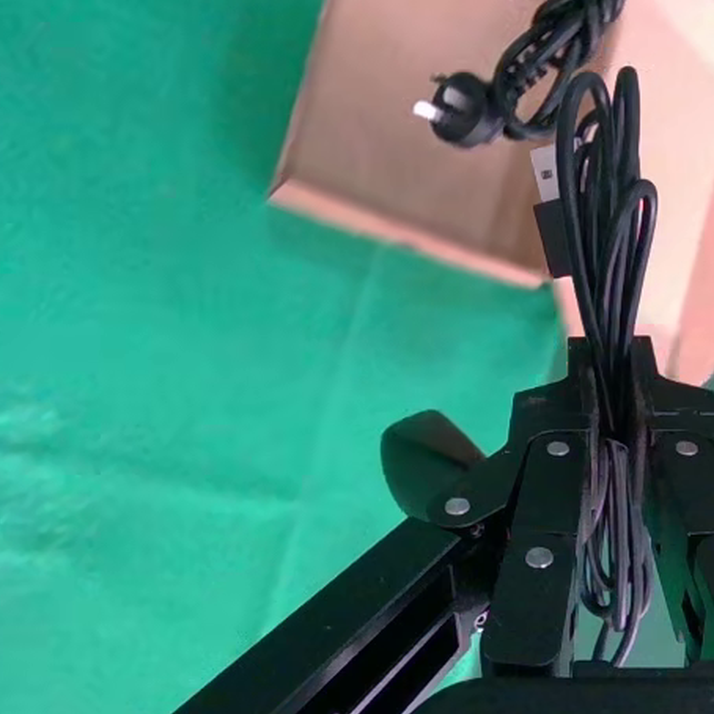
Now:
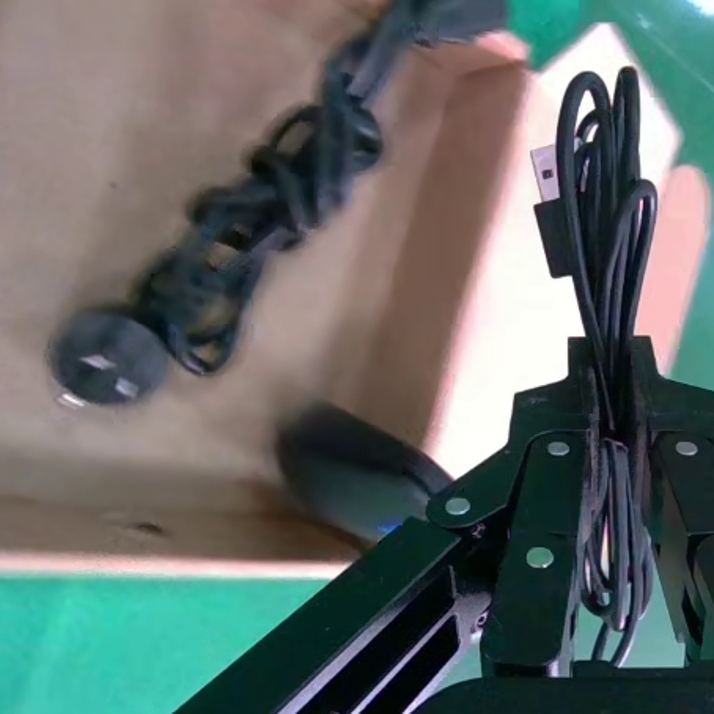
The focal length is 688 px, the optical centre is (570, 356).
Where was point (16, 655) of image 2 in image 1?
[338, 322]
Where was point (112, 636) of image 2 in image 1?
[383, 326]
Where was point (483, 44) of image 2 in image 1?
out of view
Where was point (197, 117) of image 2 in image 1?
[425, 20]
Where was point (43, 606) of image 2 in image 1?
[350, 297]
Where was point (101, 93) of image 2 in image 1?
[379, 6]
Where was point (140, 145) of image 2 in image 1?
[397, 35]
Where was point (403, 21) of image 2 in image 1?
out of view
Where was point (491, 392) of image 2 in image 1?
hidden
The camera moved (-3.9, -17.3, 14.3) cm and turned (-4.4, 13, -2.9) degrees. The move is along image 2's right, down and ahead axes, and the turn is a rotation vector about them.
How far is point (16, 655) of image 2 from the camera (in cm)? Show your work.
In image 1: (338, 322)
Lens distortion: too large to triangulate
Estimated depth ≈ 24.8 cm
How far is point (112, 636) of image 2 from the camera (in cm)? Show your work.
In image 1: (383, 326)
Lens distortion: small
With the camera's turn undone = (383, 326) rotated by (4.4, -13, 2.9) degrees = (202, 252)
Disparity in y = 252 - 636 = -384 px
Pixels from centre = 252 - 356 = -104 px
Depth = (focal length * move down - pixels from centre * move ahead) / disparity = (688 * (-17.3) - (-104) * 14.3) / (-384) = (-11902.4 - (-1487.2)) / (-384) = -10415.2 / (-384) = 27.1 cm
